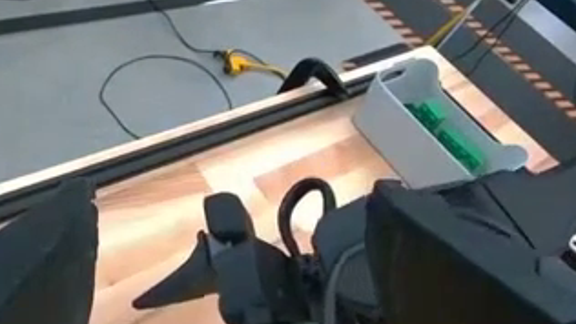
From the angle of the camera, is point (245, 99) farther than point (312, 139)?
Yes

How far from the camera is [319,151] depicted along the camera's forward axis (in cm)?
77.2

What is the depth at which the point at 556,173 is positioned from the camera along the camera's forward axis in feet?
1.44

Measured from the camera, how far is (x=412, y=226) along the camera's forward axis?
9.2 centimetres

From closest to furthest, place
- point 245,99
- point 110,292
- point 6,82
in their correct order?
point 110,292, point 6,82, point 245,99

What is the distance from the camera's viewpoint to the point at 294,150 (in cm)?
75.3

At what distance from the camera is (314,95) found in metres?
0.82

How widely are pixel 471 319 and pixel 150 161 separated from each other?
574 mm

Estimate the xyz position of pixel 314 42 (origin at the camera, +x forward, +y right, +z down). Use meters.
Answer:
(2.500, 0.105, -0.502)

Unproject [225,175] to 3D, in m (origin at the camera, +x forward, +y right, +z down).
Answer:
(0.675, -0.073, 0.015)

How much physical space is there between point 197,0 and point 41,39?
725 mm

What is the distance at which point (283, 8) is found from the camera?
256.7 centimetres

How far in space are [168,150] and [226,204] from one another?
0.22m

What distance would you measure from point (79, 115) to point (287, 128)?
1.11 meters

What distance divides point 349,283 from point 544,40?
11.241 ft

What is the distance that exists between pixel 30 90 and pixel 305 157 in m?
1.23

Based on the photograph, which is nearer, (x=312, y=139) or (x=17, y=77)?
(x=312, y=139)

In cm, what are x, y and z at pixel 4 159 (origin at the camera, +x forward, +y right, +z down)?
(149.1, -75.9, -0.2)

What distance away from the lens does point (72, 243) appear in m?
0.08

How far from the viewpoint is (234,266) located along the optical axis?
37.7cm

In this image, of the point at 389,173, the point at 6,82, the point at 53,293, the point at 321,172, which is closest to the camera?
the point at 53,293

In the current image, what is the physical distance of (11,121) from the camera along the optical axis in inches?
61.96

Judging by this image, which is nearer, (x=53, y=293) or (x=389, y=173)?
(x=53, y=293)
